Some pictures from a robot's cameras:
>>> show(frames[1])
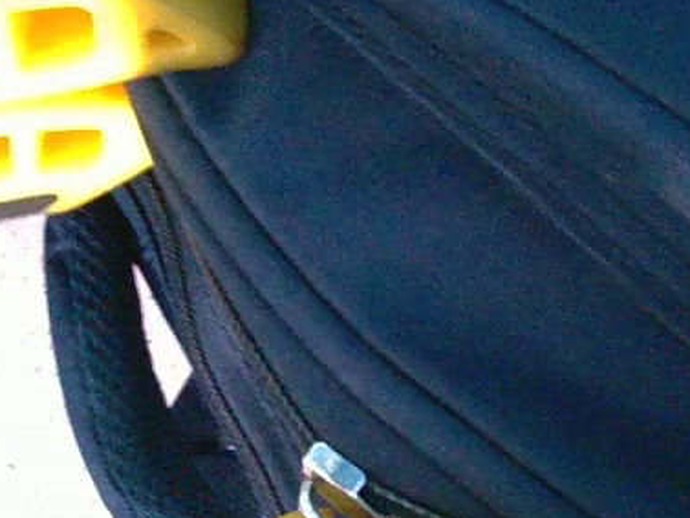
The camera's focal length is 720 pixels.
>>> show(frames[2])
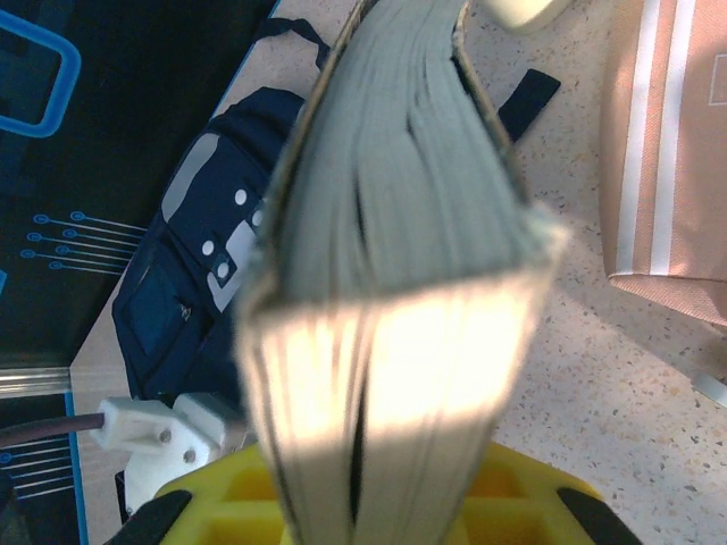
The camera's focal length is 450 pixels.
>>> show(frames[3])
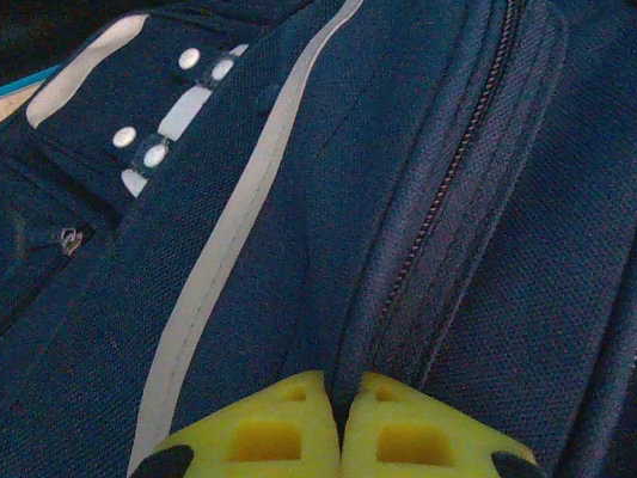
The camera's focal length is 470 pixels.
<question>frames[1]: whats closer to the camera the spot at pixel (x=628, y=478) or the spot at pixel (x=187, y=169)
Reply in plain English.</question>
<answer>Looking at the spot at pixel (x=628, y=478) and the spot at pixel (x=187, y=169), what sits nearer the lens is the spot at pixel (x=628, y=478).</answer>
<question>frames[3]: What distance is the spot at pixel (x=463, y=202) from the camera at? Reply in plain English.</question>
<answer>Looking through the camera, the spot at pixel (x=463, y=202) is about 0.086 m away.</answer>
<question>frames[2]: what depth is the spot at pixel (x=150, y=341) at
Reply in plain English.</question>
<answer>The estimated depth of the spot at pixel (x=150, y=341) from the camera is 0.459 m.</answer>
